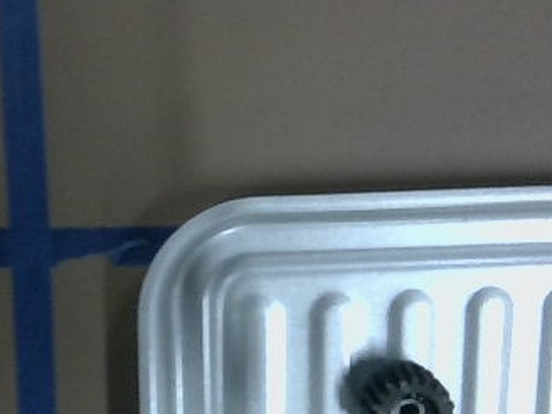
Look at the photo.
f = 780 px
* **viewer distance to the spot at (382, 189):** 0.20m.
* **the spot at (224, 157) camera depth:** 0.19m.
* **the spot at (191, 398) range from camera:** 0.19m.
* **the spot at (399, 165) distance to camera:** 0.20m.
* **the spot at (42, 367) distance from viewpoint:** 0.19m.
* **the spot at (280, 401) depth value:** 0.20m.
